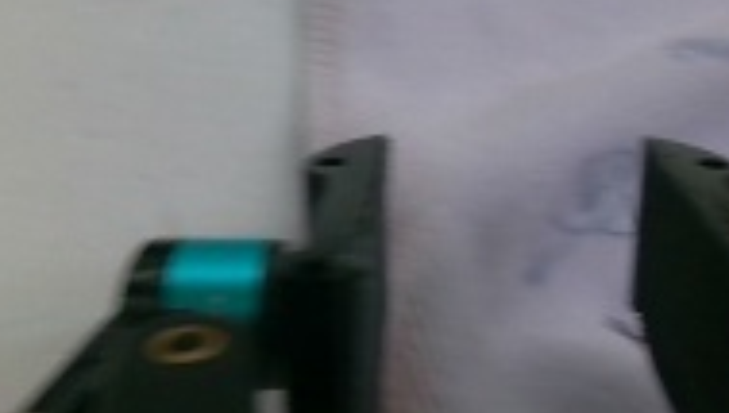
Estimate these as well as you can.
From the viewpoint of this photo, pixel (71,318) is 12.4 centimetres away.
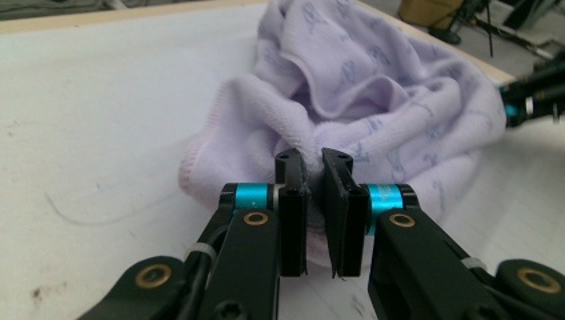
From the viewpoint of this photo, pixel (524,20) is 255.9 centimetres away.
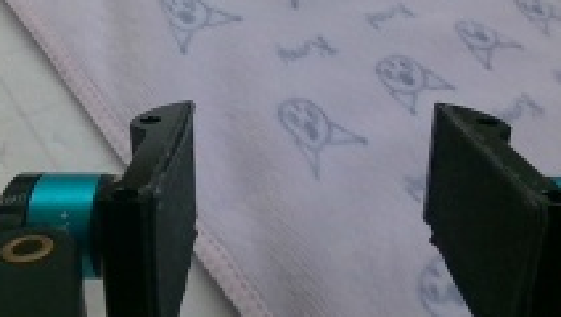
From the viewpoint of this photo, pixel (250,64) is 18.7 centimetres away.
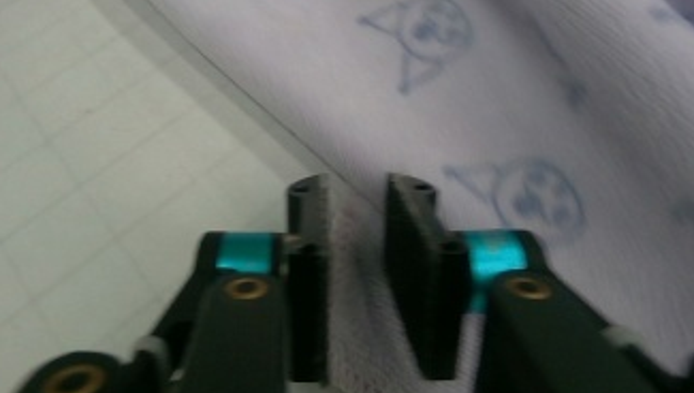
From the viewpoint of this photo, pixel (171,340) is 6.3 centimetres away.
